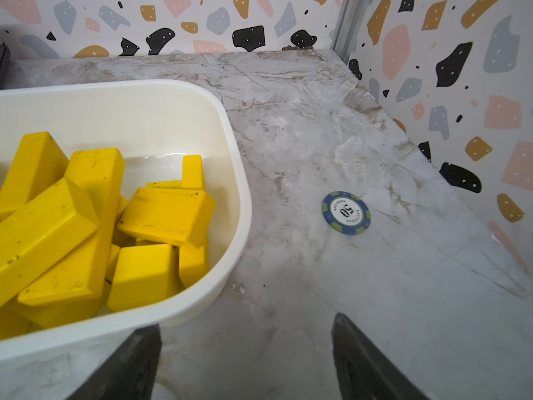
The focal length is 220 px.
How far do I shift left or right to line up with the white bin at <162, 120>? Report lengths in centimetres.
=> left 7.2 cm
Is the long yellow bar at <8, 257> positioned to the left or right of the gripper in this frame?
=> left
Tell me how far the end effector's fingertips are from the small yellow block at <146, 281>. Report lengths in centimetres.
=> 6.1 cm
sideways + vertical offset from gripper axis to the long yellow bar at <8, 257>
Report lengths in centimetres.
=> left 10.0 cm / up 2.6 cm
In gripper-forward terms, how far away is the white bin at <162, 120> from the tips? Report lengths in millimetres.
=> 130 mm
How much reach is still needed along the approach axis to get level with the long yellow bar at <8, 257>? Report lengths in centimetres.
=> 1.0 cm
